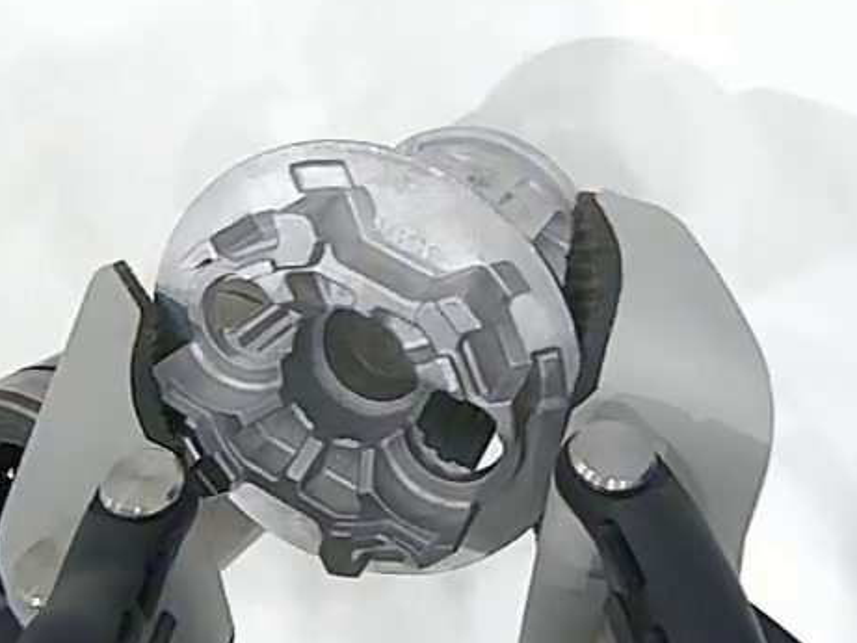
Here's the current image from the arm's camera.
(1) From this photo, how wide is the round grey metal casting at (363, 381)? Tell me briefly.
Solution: Maybe 50 mm.
